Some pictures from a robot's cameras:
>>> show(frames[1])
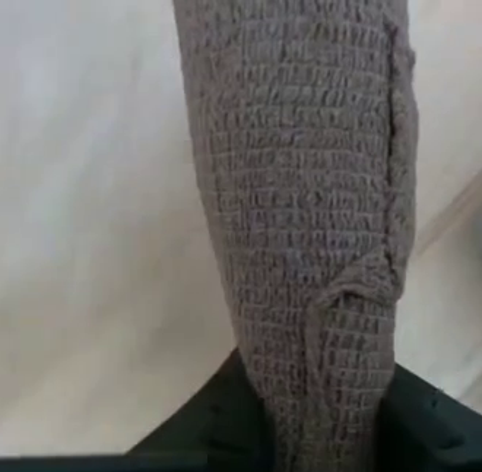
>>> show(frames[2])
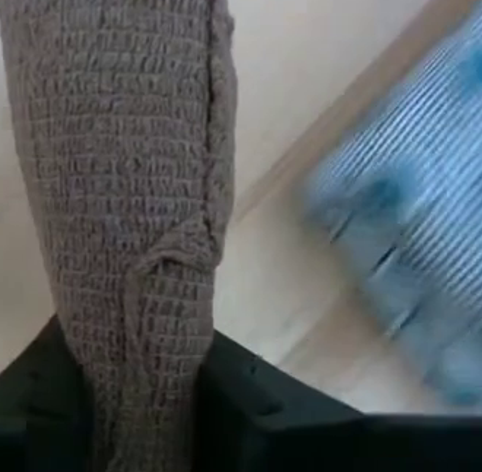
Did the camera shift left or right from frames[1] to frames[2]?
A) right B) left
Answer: A) right
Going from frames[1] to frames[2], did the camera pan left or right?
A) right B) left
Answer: A) right
